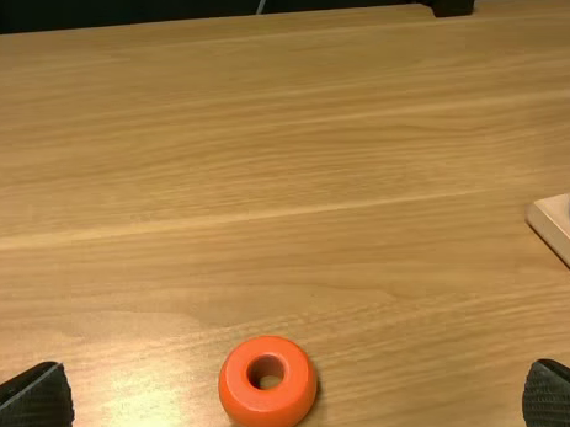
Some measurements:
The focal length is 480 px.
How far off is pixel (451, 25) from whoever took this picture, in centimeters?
Approximately 53.6 centimeters
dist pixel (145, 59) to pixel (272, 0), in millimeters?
Approximately 219 millimeters
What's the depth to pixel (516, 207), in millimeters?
Approximately 313 millimeters
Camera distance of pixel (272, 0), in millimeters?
Approximately 627 millimeters
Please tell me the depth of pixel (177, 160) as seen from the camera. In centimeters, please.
Approximately 36.2 centimeters
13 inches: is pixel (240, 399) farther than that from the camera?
No
